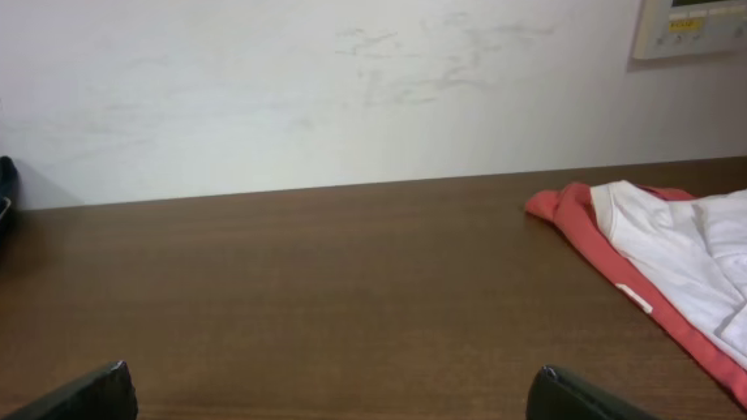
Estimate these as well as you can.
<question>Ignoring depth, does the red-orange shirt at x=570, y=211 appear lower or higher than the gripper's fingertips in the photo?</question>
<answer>higher</answer>
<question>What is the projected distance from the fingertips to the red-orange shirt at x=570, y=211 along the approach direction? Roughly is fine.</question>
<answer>344 millimetres</answer>
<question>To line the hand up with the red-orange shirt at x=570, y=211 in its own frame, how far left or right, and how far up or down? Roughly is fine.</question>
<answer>right 251 millimetres, then down 97 millimetres</answer>
